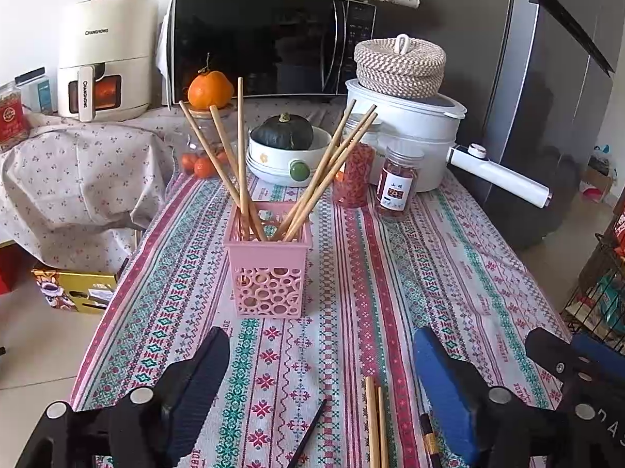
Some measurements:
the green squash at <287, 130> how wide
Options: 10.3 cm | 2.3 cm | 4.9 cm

10.3 cm

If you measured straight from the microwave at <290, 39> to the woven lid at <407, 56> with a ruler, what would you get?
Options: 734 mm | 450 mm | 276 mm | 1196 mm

276 mm

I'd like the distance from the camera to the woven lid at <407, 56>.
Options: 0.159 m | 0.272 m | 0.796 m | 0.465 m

0.465 m

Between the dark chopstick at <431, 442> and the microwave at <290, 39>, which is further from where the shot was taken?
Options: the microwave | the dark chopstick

the microwave

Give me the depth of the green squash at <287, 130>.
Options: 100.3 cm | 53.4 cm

53.4 cm

